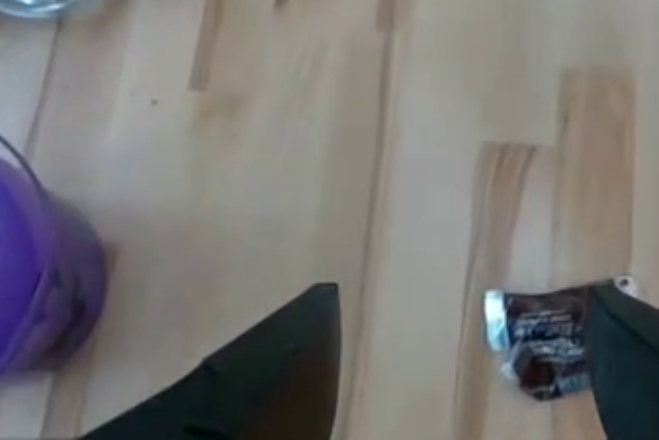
Along the tool axis, the dark brown candy seen at x=544, y=329 sits beyond the tool tip by 18 centimetres.
Relative to the end effector, the dark brown candy seen at x=544, y=329 falls on the right.
